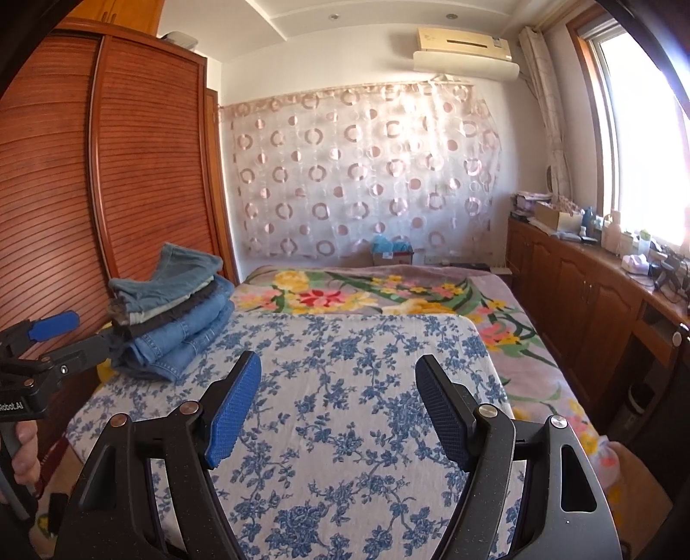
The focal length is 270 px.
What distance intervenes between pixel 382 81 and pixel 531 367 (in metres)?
2.12

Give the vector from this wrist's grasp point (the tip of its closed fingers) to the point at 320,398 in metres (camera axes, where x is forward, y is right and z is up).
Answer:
(0.215, -0.025, -0.119)

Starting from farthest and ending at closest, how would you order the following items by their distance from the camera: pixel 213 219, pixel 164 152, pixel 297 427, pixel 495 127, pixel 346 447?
1. pixel 495 127
2. pixel 213 219
3. pixel 164 152
4. pixel 297 427
5. pixel 346 447

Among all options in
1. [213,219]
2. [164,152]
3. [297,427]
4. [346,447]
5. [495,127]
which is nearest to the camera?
[346,447]

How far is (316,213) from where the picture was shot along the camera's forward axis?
215.4 centimetres

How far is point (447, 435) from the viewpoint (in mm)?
74

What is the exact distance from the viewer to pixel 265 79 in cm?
174.3

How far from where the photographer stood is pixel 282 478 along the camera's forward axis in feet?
0.75

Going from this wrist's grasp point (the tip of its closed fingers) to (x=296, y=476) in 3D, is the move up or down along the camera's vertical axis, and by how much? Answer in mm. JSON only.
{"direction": "down", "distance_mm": 170}

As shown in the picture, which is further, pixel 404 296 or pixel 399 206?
pixel 399 206

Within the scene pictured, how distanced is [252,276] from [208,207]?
497 mm

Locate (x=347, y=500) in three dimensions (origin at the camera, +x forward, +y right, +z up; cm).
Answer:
(20.1, 1.0, -21.5)

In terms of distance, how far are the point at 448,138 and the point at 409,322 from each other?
184.7 cm

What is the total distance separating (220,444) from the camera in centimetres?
6.4

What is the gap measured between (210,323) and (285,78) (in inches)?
87.77

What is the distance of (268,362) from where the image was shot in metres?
0.42

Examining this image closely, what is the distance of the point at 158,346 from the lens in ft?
1.16

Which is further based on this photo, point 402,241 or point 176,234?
point 402,241

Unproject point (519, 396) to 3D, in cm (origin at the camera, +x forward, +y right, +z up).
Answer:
(56.3, 50.4, -30.7)

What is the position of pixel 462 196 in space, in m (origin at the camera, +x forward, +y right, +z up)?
(1.851, 0.980, 0.703)

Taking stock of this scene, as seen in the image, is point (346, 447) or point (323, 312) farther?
point (323, 312)

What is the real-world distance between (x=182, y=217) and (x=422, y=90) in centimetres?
191.0

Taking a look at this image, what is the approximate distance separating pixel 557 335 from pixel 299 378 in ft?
5.20

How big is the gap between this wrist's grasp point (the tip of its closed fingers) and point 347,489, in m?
0.19

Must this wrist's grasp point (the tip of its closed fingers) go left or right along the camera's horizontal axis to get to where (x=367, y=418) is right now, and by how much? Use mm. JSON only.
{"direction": "right", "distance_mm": 37}

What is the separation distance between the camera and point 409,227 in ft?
6.80

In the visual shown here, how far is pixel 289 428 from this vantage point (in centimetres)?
29.6
